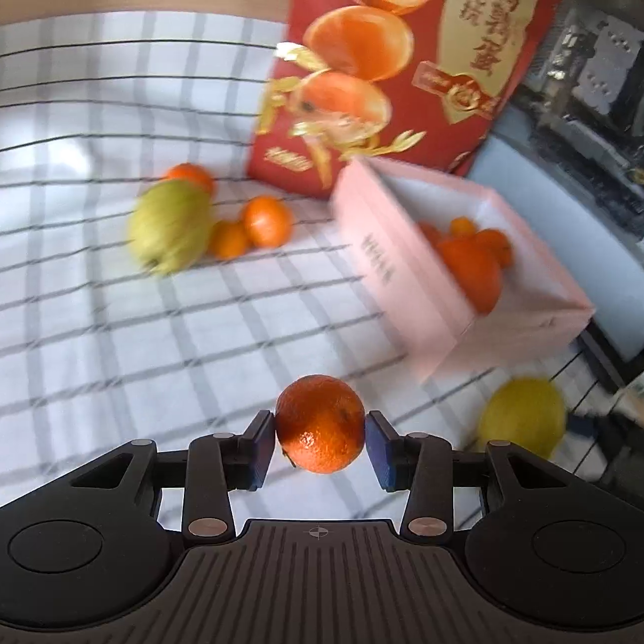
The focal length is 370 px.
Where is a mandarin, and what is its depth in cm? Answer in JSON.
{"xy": [320, 424], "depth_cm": 12.9}
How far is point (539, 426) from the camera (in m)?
0.193
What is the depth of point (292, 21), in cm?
23.8
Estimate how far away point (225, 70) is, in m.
0.292
